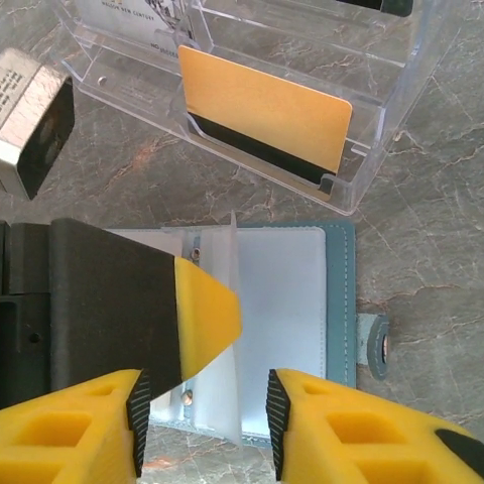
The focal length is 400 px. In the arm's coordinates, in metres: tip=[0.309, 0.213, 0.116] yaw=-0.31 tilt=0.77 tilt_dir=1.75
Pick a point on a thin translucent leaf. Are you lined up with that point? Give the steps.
Thin translucent leaf: pixel (228, 388)
Going straight down, the gripper lands at: (295, 355)
Offset right in the picture ≈ -0.024 m
Offset up in the picture ≈ -0.012 m
Picture right, in the arm's axes = (cos(yaw), sin(yaw)) = (cos(-0.31), sin(-0.31)) = (0.952, -0.305)
Picture up, in the arm's axes = (-sin(yaw), cos(yaw)) = (0.305, 0.952)
Move = offset right · picture right + offset up · picture up = -0.024 · (0.952, -0.305) + (-0.012) · (0.305, 0.952) = (-0.027, -0.004) m
Target = tip + move = (0.309, 0.213) + (-0.027, -0.004) = (0.282, 0.209) m
Length of the move = √((-0.027)² + (-0.004)²) = 0.027 m
Lined up (within 0.02 m)? 0.027 ≥ 0.02, so no
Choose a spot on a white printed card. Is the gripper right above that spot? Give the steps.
White printed card: pixel (132, 25)
Going straight down, the gripper lands at: (295, 355)
Offset right in the picture ≈ -0.076 m
Offset up in the picture ≈ 0.179 m
Picture right, in the arm's axes = (cos(yaw), sin(yaw)) = (cos(-0.31), sin(-0.31)) = (0.952, -0.305)
Picture up, in the arm's axes = (-sin(yaw), cos(yaw)) = (0.305, 0.952)
Move = offset right · picture right + offset up · picture up = -0.076 · (0.952, -0.305) + 0.179 · (0.305, 0.952) = (-0.018, 0.194) m
Target = tip + move = (0.309, 0.213) + (-0.018, 0.194) = (0.291, 0.407) m
Length of the move = √((-0.018)² + 0.194²) = 0.195 m
Lined up (within 0.02 m)? 0.195 ≥ 0.02, so no
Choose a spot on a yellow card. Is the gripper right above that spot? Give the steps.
Yellow card: pixel (268, 111)
Going straight down, the gripper lands at: (295, 355)
Offset right in the picture ≈ -0.001 m
Offset up in the picture ≈ 0.107 m
Picture right, in the arm's axes = (cos(yaw), sin(yaw)) = (cos(-0.31), sin(-0.31)) = (0.952, -0.305)
Picture up, in the arm's axes = (-sin(yaw), cos(yaw)) = (0.305, 0.952)
Move = offset right · picture right + offset up · picture up = -0.001 · (0.952, -0.305) + 0.107 · (0.305, 0.952) = (0.032, 0.102) m
Target = tip + move = (0.309, 0.213) + (0.032, 0.102) = (0.341, 0.315) m
Length of the move = √(0.032² + 0.102²) = 0.107 m
Lined up (within 0.02 m)? 0.107 ≥ 0.02, so no
